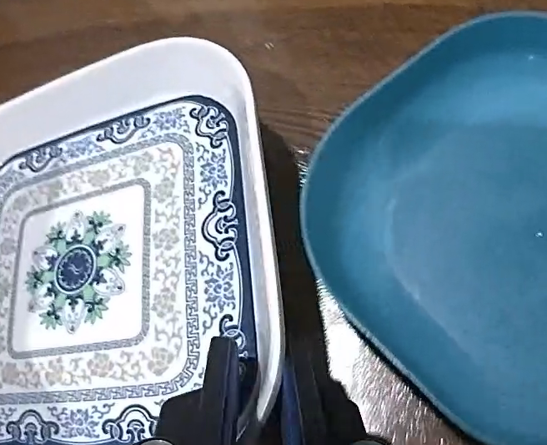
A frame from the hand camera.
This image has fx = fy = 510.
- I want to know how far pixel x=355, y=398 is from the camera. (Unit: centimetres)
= 14.2
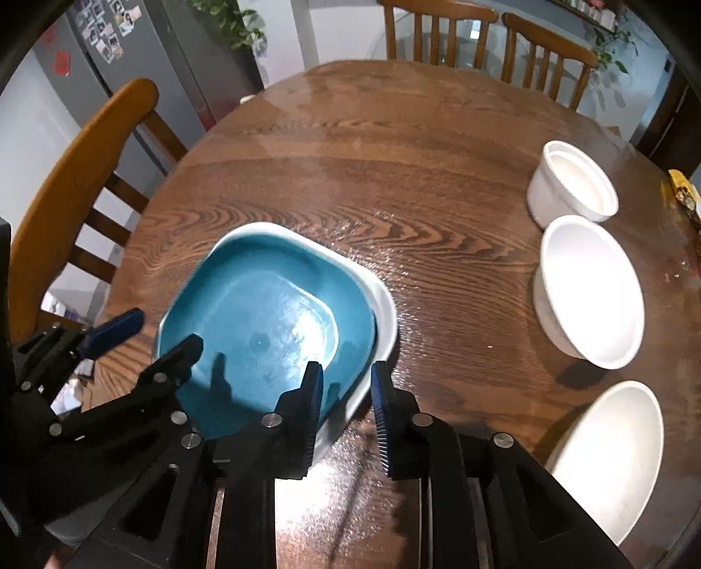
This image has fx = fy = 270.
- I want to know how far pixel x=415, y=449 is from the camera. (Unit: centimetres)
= 7.0
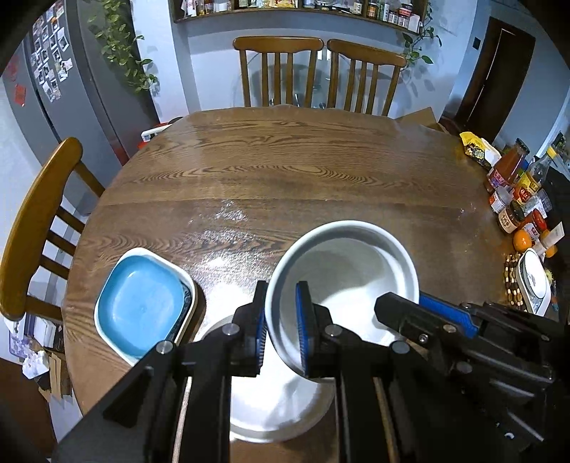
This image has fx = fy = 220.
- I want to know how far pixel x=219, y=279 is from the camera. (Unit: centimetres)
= 27.3
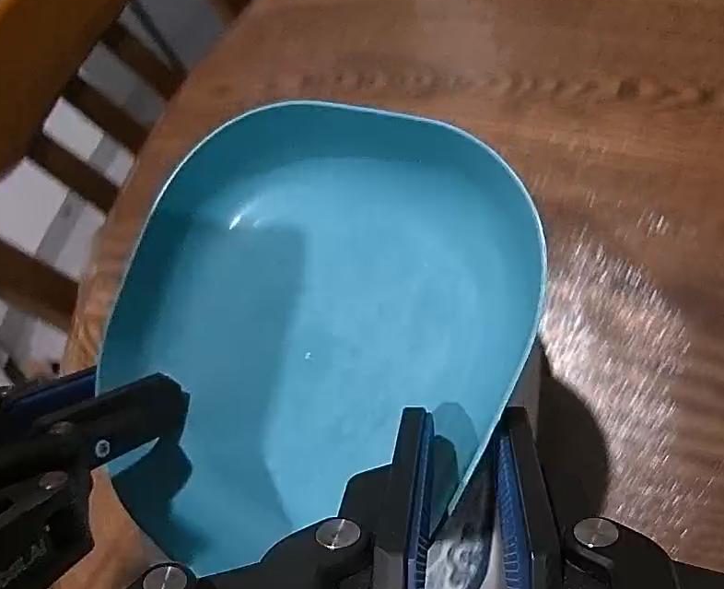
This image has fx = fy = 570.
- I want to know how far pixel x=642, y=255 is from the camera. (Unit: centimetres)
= 20.4
